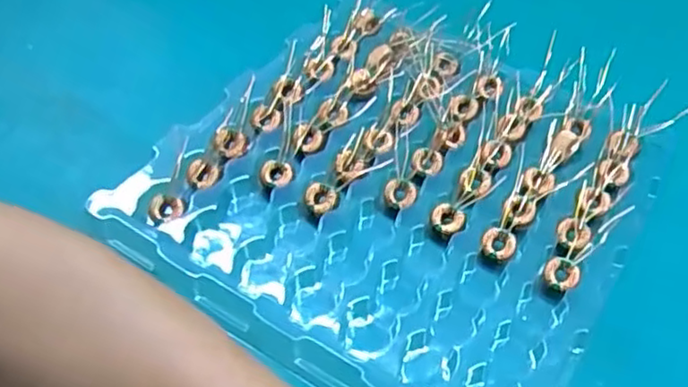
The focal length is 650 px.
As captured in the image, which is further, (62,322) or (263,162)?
(263,162)

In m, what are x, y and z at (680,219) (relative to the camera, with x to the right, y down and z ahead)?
(0.224, 0.017, 0.417)

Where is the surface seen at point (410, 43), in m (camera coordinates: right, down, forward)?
(0.051, -0.114, 0.498)

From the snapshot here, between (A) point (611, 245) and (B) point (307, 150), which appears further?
(B) point (307, 150)

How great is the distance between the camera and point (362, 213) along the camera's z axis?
419 millimetres

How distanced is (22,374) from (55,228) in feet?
0.224

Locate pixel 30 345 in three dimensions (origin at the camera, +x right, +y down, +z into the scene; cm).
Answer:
(-13.8, 6.7, 29.5)

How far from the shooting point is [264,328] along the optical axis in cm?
35.7

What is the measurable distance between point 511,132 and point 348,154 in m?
0.120

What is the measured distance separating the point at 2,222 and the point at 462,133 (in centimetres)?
28.4

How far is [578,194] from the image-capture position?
0.412 meters

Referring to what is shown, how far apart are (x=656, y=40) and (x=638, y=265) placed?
2.777 feet

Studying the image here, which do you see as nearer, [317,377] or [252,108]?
[317,377]

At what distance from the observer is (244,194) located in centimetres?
42.0

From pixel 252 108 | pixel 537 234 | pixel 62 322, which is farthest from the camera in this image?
pixel 252 108

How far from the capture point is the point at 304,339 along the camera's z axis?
1.143 ft

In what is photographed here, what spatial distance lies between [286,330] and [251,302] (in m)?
0.026

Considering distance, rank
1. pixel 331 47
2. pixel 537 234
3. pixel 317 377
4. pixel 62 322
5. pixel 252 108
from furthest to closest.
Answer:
pixel 331 47 → pixel 252 108 → pixel 537 234 → pixel 317 377 → pixel 62 322

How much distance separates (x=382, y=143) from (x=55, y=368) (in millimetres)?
243

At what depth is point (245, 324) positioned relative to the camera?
35.9 cm

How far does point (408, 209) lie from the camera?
40.9cm

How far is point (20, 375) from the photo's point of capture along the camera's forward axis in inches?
11.62

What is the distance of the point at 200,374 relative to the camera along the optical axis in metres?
0.288
